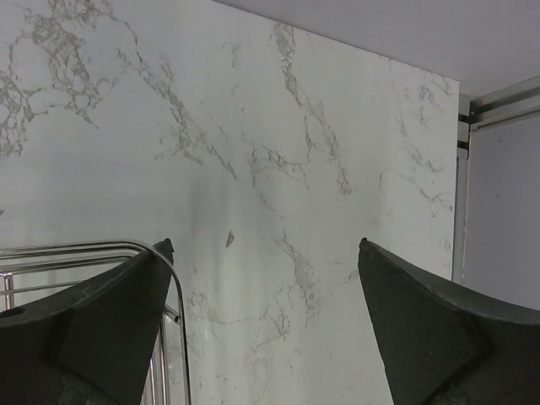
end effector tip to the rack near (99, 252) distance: 0.12 meters
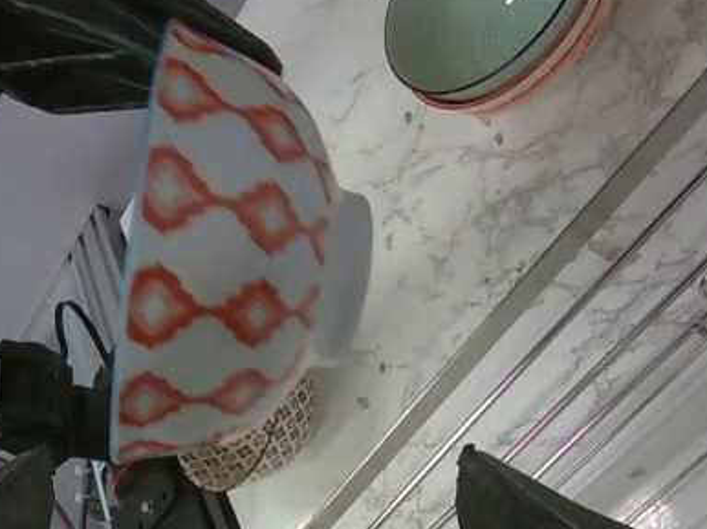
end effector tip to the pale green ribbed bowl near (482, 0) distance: 0.35 meters
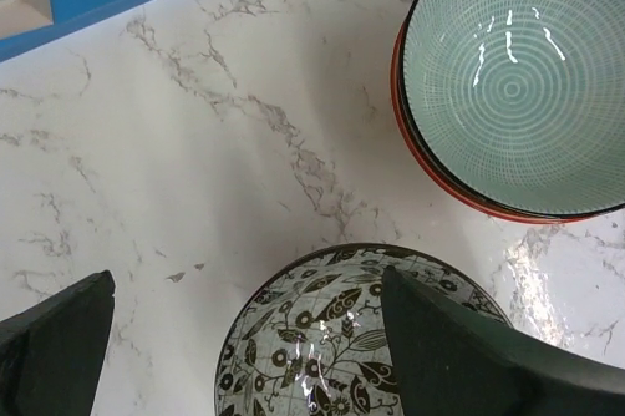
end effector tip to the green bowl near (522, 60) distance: 0.17 meters
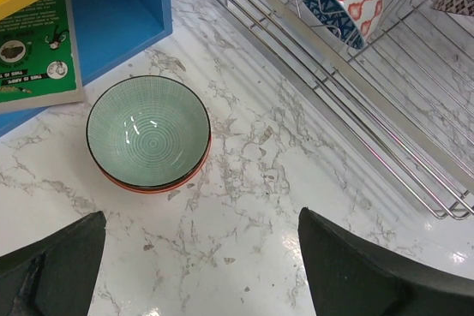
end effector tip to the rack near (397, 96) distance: 0.38 meters
